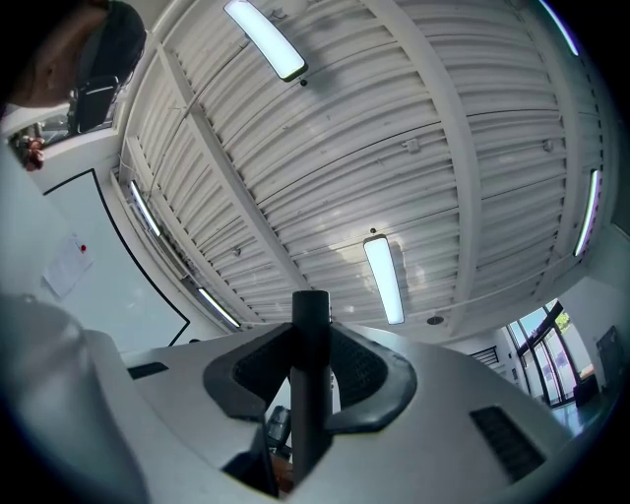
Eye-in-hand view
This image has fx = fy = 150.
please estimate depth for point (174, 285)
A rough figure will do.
Approx. 291 centimeters

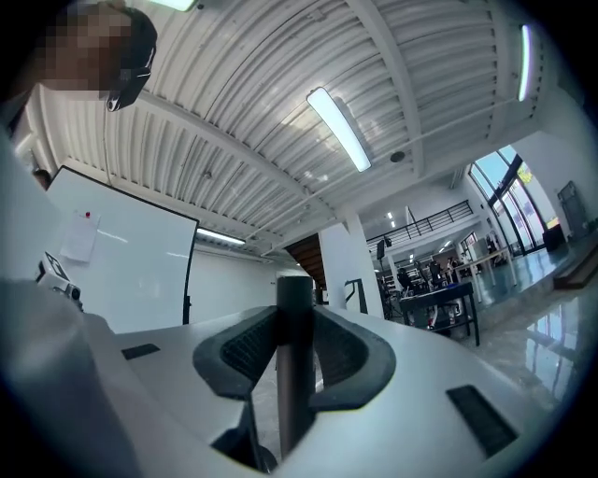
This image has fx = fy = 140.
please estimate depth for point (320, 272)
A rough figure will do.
Approx. 473 centimeters

